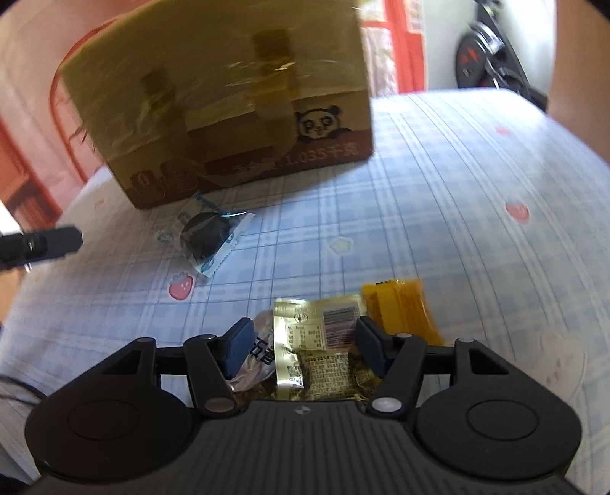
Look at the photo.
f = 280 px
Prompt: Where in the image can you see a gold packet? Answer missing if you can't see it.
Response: (320, 343)

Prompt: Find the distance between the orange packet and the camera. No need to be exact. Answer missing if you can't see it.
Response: 148 mm

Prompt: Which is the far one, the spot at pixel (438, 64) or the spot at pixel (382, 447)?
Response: the spot at pixel (438, 64)

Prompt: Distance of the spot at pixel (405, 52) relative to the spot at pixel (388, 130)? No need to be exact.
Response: 419 mm

